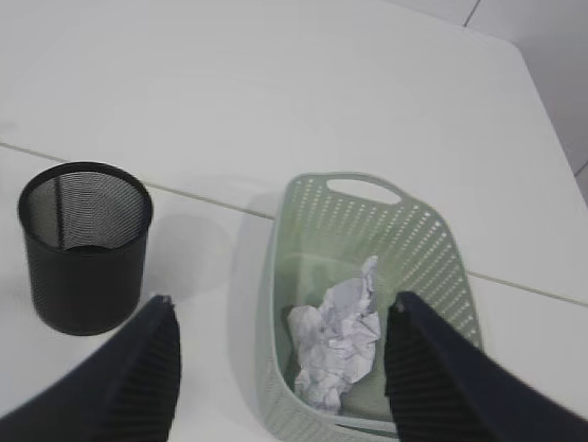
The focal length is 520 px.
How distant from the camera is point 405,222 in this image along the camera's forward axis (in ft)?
1.57

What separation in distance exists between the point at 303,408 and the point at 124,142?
35.0 cm

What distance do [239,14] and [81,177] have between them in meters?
0.50

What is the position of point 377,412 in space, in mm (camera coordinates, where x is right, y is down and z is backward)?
(66, 151, -419)

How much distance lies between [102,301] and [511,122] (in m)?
0.65

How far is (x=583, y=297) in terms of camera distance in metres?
0.58

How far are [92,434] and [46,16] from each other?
70.2 centimetres

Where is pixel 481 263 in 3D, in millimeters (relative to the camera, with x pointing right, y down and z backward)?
(202, 45, -569)

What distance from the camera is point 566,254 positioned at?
0.62m

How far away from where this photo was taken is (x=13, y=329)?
384mm

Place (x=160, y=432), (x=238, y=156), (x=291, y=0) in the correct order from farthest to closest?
1. (x=291, y=0)
2. (x=238, y=156)
3. (x=160, y=432)

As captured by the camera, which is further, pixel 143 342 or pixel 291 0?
pixel 291 0

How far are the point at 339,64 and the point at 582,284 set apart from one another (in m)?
0.43

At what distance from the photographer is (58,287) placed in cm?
34.9

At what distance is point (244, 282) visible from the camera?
467 millimetres

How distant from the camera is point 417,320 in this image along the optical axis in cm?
10.2

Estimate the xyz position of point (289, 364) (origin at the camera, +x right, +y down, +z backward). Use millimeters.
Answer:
(-4, 115, -426)

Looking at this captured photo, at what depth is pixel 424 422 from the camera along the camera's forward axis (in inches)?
3.82

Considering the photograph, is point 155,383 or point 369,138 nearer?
point 155,383

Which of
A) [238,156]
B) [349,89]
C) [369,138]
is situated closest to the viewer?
[238,156]

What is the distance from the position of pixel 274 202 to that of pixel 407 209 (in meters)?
0.14

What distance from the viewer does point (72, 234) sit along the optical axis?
41.4 centimetres
